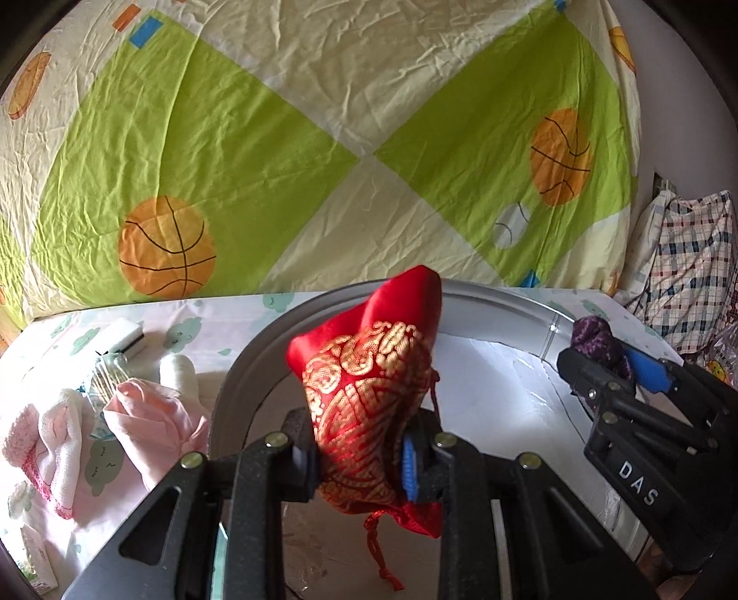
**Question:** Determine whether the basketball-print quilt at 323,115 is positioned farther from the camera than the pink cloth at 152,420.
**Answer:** Yes.

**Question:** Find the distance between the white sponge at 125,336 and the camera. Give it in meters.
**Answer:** 0.227 m.

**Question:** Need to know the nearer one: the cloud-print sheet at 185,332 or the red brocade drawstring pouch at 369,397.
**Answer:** The red brocade drawstring pouch is nearer.

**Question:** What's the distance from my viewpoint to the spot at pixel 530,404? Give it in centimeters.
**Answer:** The spot at pixel 530,404 sits about 19.1 cm away.

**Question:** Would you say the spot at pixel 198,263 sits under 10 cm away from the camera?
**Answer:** No.

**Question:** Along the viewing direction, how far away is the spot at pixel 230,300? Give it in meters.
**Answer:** Roughly 0.337 m from the viewpoint.

